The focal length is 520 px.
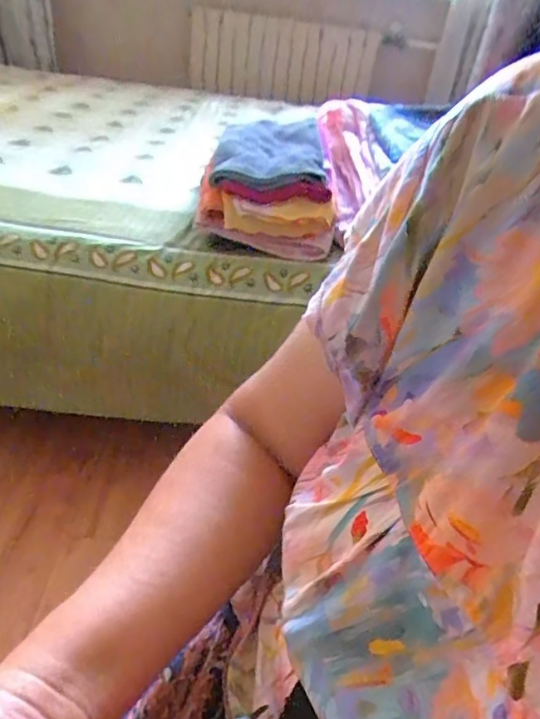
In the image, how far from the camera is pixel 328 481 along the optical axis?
0.260 m

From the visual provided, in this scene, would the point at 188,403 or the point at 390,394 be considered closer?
the point at 390,394

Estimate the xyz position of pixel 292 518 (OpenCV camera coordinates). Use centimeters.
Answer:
(1.2, 8.5, 27.8)

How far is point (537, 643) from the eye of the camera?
0.174 metres

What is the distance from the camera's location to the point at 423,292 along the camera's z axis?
0.755 ft

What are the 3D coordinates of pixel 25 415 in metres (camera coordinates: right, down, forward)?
(-0.471, 0.108, 0.997)

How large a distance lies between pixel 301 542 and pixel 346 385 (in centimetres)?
8.4

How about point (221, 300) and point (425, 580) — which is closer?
point (425, 580)

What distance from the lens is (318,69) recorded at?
2112 millimetres

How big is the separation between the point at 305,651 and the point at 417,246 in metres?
0.192

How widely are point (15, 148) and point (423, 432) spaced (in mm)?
1252

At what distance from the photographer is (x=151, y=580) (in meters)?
0.282

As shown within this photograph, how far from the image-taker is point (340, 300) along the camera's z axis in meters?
0.249

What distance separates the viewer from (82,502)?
1058mm

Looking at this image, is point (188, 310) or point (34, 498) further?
point (34, 498)

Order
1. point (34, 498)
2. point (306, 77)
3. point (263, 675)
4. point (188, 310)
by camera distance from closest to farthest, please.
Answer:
point (263, 675) < point (188, 310) < point (34, 498) < point (306, 77)

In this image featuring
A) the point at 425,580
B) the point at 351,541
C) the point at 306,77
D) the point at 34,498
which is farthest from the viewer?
the point at 306,77

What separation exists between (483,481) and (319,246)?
713 mm

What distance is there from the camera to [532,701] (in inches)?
6.67

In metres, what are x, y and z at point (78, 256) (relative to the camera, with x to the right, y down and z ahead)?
(-0.323, -0.173, 0.873)

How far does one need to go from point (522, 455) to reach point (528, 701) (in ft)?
0.263

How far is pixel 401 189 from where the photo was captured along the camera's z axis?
0.251 meters

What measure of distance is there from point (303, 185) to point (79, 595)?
2.330 ft
